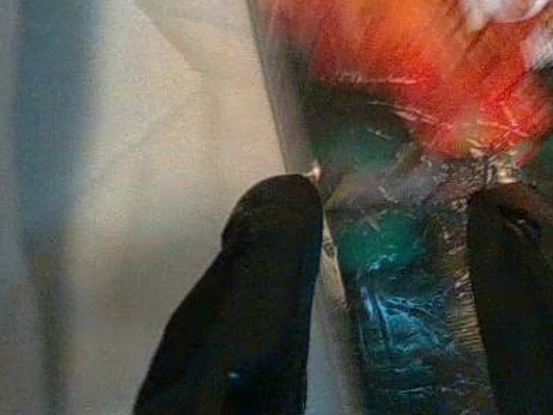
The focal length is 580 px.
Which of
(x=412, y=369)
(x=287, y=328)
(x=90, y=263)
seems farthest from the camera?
(x=90, y=263)

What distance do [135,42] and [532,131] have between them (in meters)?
0.107

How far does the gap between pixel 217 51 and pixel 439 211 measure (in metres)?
0.074

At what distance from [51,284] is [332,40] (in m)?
0.091

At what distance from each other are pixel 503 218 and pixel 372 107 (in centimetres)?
6.9

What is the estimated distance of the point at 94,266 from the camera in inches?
5.72

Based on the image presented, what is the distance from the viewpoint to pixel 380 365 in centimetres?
12.6

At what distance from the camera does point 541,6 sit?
0.142m

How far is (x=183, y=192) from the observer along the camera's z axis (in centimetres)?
15.0

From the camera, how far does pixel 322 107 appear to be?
0.146 metres

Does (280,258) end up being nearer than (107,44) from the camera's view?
Yes

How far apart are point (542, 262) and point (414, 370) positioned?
6.4 centimetres

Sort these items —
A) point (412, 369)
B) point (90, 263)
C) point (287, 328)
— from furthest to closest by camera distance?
point (90, 263), point (412, 369), point (287, 328)

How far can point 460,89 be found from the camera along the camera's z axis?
13.8 centimetres

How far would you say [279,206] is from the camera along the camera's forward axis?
0.282 feet

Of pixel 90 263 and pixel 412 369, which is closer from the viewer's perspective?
pixel 412 369

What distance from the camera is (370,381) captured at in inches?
4.95

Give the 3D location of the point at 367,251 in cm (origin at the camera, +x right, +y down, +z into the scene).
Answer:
(2.1, 1.0, 13.2)

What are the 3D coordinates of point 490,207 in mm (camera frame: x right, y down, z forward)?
(32, 0, 84)

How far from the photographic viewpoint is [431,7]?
0.144 m

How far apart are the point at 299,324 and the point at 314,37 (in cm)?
10.0

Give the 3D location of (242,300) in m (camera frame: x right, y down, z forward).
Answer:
(-0.004, 0.011, 0.071)

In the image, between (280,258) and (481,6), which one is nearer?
(280,258)
